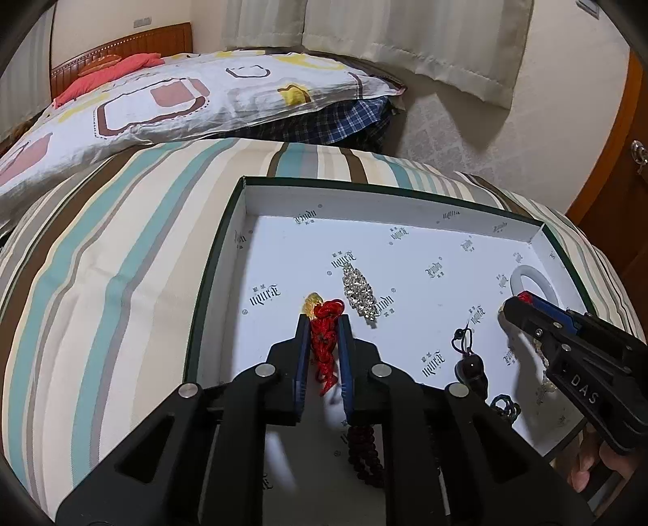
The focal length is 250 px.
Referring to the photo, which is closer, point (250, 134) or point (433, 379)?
point (433, 379)

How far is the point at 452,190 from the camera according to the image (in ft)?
0.844

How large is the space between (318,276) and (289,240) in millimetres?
36

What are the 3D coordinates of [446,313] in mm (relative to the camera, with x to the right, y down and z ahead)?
(84, 36, 155)

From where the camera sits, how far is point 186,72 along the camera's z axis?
1.532 feet

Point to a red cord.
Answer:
(324, 344)

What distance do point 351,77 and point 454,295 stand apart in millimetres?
709

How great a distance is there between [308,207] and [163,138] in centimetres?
35.8

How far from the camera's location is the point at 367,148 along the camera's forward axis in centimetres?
89.9

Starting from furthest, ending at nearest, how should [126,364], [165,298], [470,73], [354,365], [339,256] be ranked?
[470,73]
[339,256]
[165,298]
[126,364]
[354,365]

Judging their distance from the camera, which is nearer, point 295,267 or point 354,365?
point 354,365

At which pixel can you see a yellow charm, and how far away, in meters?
[313, 302], 0.143 meters

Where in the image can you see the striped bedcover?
(101, 283)

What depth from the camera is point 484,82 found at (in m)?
0.451

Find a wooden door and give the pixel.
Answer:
[624,170]

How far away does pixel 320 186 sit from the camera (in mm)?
177

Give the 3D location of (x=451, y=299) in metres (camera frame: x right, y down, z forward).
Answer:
(0.092, 0.028, 0.164)

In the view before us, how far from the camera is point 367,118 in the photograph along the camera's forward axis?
2.047 feet

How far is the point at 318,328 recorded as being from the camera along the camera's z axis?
12.1cm

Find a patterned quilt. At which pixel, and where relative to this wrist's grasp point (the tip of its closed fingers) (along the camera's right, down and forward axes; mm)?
(162,97), offset (-344, -383, 230)

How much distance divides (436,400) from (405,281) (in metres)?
0.113

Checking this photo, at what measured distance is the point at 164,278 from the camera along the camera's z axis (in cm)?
14.1
